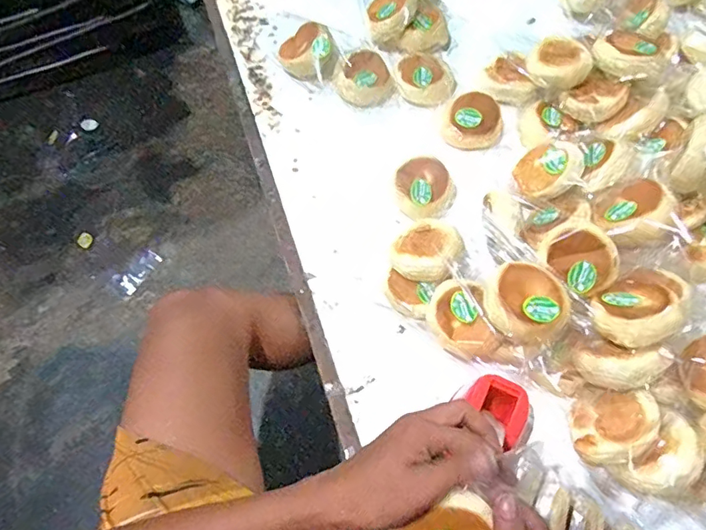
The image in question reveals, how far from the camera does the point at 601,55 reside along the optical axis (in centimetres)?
73.7

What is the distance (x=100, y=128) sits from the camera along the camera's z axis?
1144 millimetres

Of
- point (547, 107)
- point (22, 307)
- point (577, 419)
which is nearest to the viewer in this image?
point (577, 419)

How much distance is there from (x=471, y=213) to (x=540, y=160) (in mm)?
117

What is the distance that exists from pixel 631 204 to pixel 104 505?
26.64 inches

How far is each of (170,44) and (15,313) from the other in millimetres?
733

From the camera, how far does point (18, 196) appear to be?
113.7 centimetres

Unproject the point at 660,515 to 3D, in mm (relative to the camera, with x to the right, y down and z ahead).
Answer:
(334, 273, 541)

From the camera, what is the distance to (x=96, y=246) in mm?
1044

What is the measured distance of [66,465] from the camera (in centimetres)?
88.1

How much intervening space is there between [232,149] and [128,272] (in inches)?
13.88

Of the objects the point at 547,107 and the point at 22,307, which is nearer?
the point at 547,107

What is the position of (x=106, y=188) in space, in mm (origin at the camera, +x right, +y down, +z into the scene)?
(-563, -176, 1138)

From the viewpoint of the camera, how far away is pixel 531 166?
0.688 metres

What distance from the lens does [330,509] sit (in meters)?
0.350

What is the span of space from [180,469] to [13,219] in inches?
36.37

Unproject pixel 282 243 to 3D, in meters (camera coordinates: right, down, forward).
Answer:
(-0.141, -0.044, 1.001)

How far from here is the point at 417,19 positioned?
0.817m

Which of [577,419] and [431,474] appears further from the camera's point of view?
[577,419]

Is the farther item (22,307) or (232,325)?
(22,307)

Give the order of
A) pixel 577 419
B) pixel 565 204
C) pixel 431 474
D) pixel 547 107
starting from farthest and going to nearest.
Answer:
1. pixel 547 107
2. pixel 565 204
3. pixel 577 419
4. pixel 431 474

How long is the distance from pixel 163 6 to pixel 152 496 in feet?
3.906

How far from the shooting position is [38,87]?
1.181 meters
